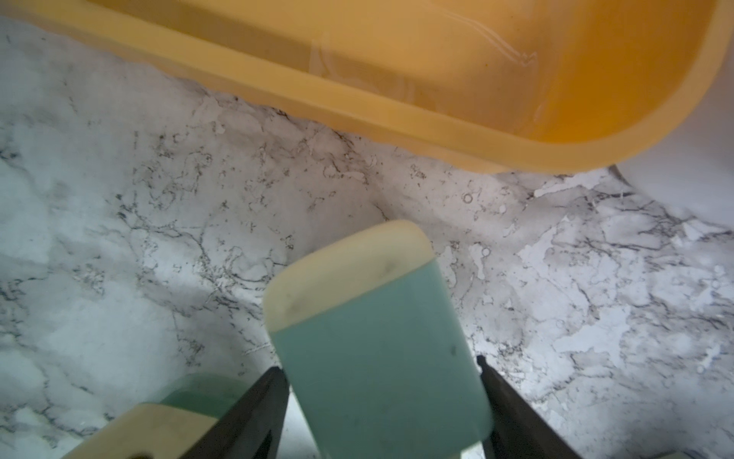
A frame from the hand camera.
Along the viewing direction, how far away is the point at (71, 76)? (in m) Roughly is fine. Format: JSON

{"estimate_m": 0.15}

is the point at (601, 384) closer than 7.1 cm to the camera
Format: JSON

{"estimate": false}

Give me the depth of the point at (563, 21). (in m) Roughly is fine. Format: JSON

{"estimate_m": 0.14}

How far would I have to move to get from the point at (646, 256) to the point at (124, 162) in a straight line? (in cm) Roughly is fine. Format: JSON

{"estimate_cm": 30}

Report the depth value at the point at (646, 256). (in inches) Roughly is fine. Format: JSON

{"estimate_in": 6}

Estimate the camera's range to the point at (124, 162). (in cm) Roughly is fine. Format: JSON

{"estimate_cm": 15}

